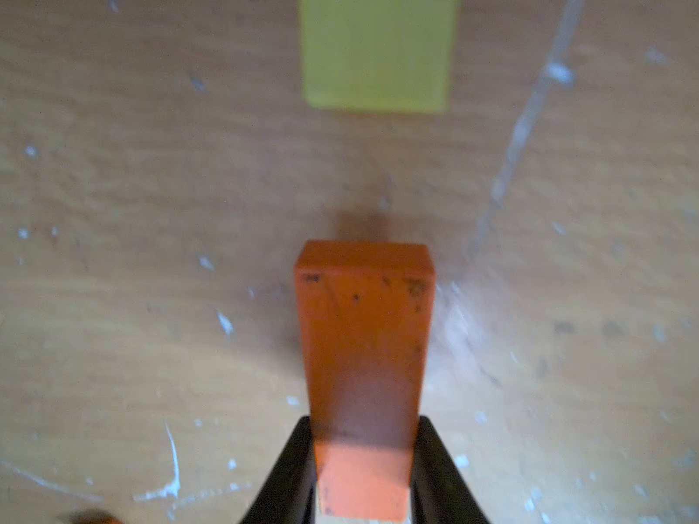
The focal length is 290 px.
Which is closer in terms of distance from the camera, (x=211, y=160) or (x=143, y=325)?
(x=211, y=160)

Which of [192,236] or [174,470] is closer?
[192,236]

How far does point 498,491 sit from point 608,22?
0.157 metres

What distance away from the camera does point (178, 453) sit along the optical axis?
4.94 inches

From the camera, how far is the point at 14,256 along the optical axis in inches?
3.60

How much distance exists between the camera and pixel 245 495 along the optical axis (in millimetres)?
135

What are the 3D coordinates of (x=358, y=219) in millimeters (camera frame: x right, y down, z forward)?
(3, -11, 81)

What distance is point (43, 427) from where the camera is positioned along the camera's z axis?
0.123m

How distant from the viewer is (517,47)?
0.209 feet

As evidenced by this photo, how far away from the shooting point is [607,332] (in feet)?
0.299

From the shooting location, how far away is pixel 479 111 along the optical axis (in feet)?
0.226

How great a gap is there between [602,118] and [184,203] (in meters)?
0.107

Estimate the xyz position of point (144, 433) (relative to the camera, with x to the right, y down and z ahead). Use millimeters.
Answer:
(-83, 65, 121)

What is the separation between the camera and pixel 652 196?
2.92 inches

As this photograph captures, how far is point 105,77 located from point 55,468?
158 millimetres

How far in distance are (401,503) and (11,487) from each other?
182 mm

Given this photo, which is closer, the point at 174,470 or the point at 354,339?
the point at 354,339

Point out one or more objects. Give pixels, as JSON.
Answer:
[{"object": "yellow block", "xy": [377, 53]}]
